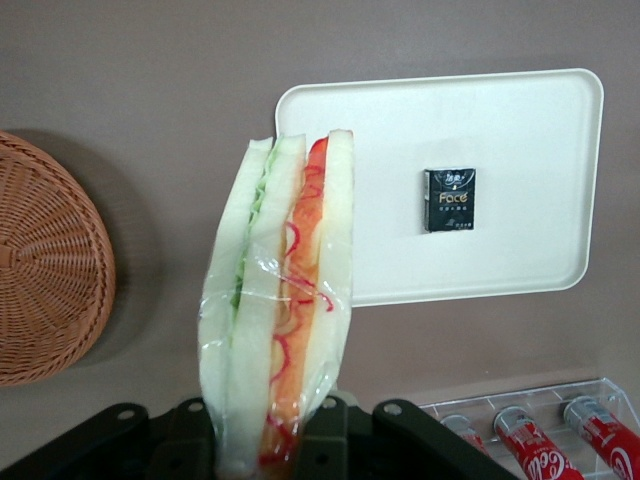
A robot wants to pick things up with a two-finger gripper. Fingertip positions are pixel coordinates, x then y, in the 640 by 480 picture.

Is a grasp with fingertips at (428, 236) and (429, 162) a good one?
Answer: Yes

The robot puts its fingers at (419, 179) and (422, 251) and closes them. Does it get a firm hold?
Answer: No

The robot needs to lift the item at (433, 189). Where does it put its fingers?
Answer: [[413, 198], [477, 195]]

